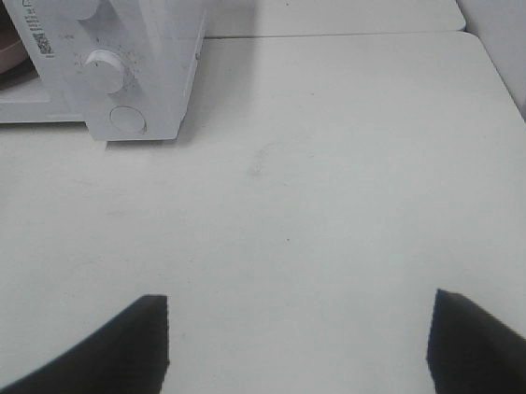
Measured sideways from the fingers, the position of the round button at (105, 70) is 7 in to the left.
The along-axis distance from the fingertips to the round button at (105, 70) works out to 14 in.
